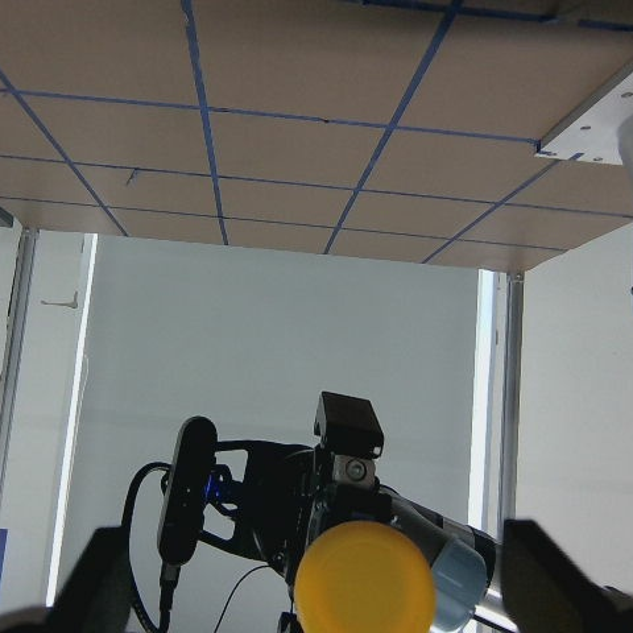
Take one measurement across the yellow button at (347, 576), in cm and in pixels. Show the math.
Physical size ≈ 4.2 cm
Endpoints: (297, 576), (430, 576)
Size in the image = 430 - 297 = 133 px
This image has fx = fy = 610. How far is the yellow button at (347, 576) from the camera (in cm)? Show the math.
Distance = focal length · physical size / size in the image = 610 · 4.2 / 133 = 19.3 cm
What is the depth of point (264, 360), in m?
2.48
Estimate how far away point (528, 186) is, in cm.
94.3
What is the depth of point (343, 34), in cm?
59.4
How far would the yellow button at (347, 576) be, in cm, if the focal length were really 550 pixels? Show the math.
Distance = focal length · physical size / size in the image = 550 · 4.2 / 133 = 17.4 cm
